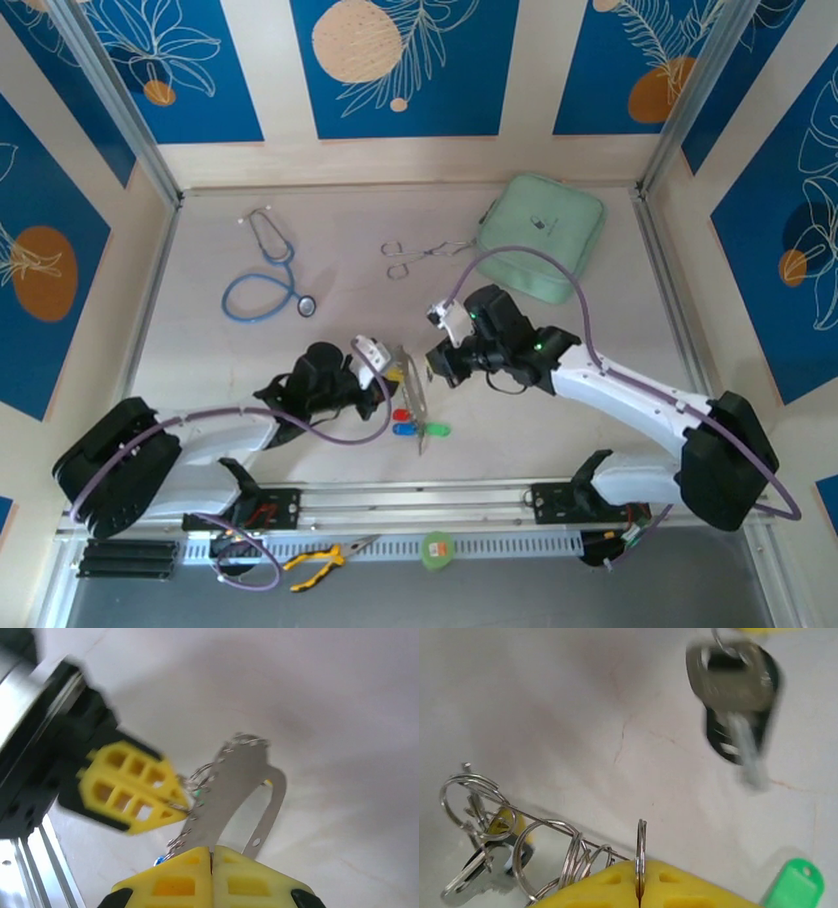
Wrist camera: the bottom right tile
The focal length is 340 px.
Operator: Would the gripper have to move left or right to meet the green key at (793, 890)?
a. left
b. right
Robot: b
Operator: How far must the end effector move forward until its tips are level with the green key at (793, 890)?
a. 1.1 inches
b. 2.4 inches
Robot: b
